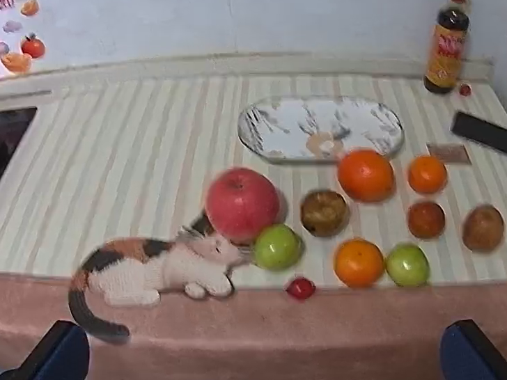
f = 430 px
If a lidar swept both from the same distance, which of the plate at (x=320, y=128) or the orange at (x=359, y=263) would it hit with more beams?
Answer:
The plate
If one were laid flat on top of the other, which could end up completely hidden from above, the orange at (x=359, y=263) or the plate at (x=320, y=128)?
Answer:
The orange
